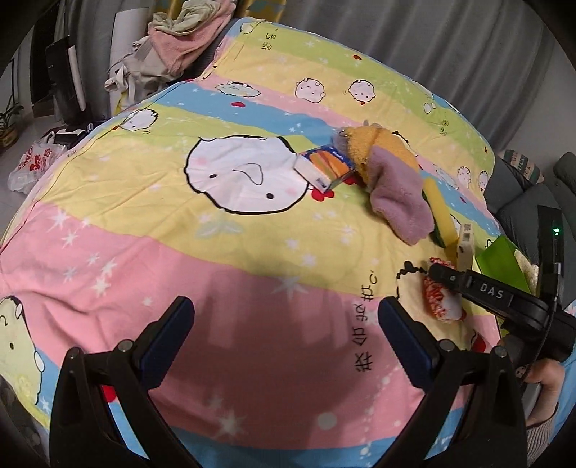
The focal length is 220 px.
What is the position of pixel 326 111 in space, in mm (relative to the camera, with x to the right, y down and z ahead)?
(91, -298, 465)

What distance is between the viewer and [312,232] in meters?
0.21

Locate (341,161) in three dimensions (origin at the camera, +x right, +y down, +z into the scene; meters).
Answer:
(0.068, -0.096, 0.270)

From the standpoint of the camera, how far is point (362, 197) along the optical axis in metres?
0.28

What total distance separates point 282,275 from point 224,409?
110mm

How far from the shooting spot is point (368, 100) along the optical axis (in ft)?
1.59

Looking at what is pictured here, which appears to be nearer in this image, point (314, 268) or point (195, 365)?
point (195, 365)

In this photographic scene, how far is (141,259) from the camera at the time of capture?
13.7cm

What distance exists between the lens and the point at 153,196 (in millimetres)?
175

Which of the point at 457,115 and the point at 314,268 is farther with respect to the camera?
the point at 457,115

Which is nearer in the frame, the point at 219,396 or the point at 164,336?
the point at 164,336

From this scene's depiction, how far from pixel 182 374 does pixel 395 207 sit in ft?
0.83

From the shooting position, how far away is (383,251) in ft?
0.74

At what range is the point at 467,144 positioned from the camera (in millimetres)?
520

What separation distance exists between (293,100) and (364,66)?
24.6cm

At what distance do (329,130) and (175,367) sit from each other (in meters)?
0.42

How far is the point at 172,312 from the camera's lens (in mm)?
86

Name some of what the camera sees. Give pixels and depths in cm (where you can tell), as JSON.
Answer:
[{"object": "striped cartoon blanket", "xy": [144, 230], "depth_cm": 15.2}, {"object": "grey sofa", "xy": [533, 194]}]
